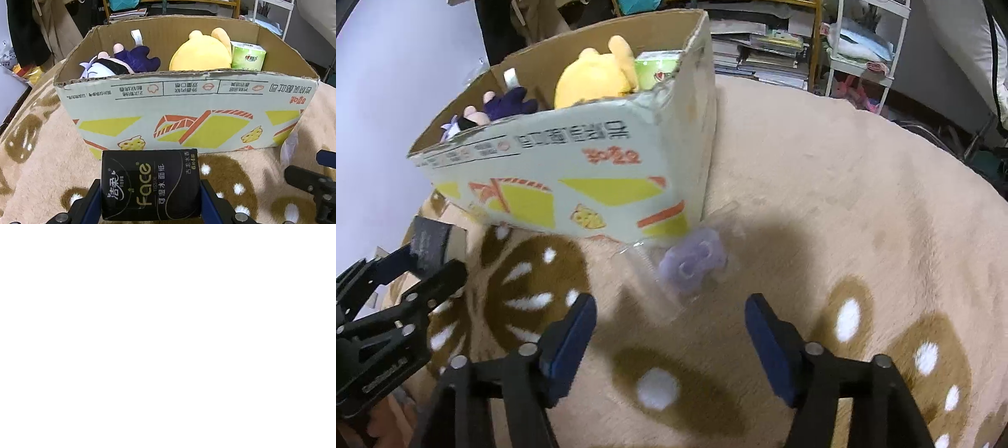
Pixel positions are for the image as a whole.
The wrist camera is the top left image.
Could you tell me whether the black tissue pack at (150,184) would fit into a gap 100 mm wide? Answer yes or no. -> yes
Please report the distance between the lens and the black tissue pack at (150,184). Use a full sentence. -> The depth of the black tissue pack at (150,184) is 0.106 m.
